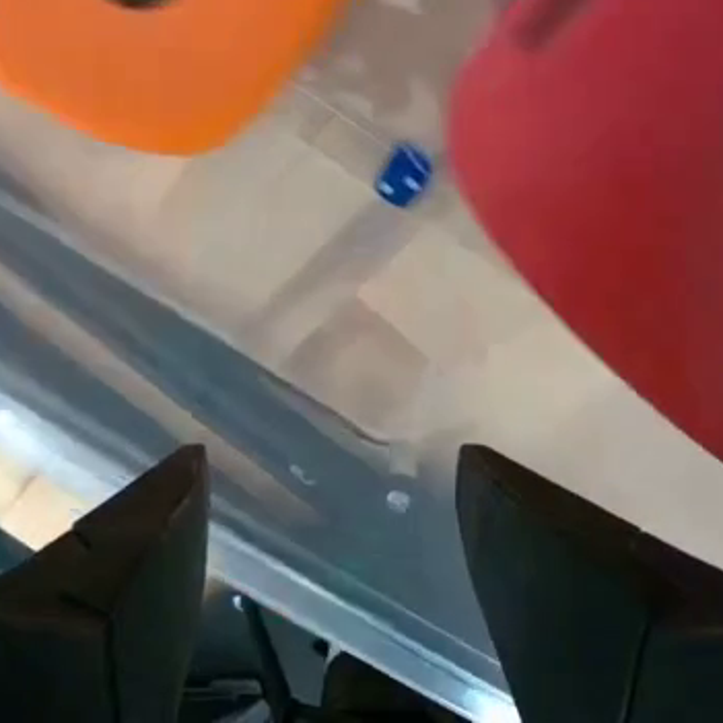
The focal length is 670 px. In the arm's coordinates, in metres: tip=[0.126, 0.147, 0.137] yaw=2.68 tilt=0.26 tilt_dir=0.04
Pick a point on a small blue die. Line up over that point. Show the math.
Small blue die: at (406, 174)
Going straight down, the gripper lands at: (384, 233)
Gap right in the image ≈ 0.006 m
Gap up in the image ≈ 0.021 m
Image right, in the arm's axes = (cos(yaw), sin(yaw)) = (cos(2.68), sin(2.68)) = (-0.895, 0.445)
Image up, in the arm's axes = (-sin(yaw), cos(yaw)) = (-0.445, -0.895)
Move = gap right × image right + gap up × image up = 0.006 × (-0.895, 0.445) + 0.021 × (-0.445, -0.895) = (-0.015, -0.016) m
New position = tip + move = (0.126, 0.147) + (-0.015, -0.016) = (0.111, 0.131) m
Distance to move = √((-0.015)² + (-0.016)²) = 0.022 m
Lined up before the move (within 0.02 m)? 0.022 ≥ 0.02, so no
